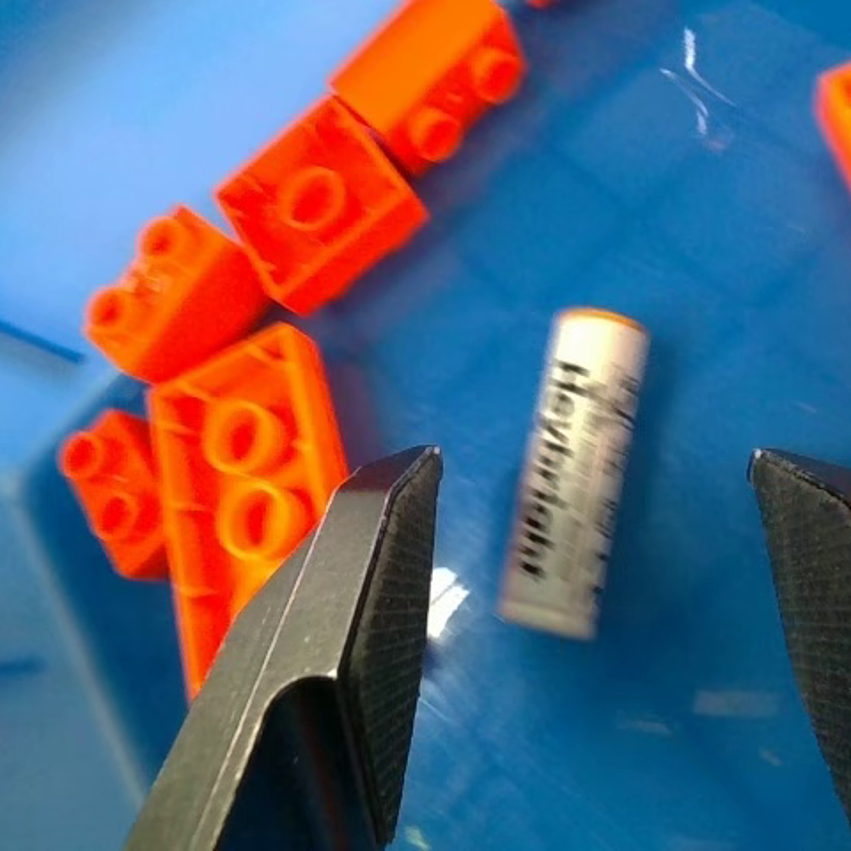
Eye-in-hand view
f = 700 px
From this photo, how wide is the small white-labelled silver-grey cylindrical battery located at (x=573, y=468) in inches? 0.6
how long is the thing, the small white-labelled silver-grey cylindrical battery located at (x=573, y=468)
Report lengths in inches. 2.0
